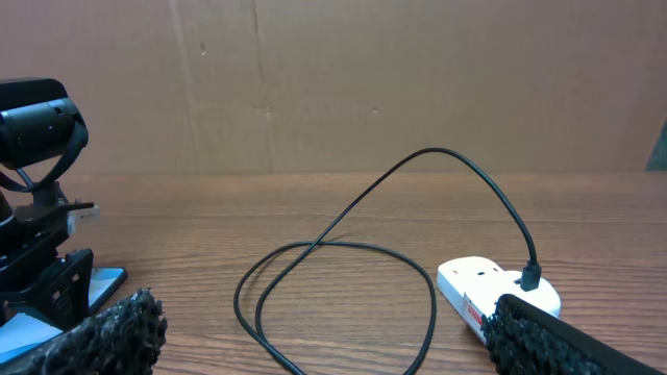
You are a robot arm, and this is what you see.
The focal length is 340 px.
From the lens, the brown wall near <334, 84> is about 57.7 centimeters away.
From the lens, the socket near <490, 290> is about 27.1 centimeters away.
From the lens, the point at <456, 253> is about 40.4 centimeters away.
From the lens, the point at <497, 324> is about 9.2 centimeters away.
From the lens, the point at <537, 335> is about 7.5 centimeters away.
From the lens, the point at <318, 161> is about 63.9 centimeters away.
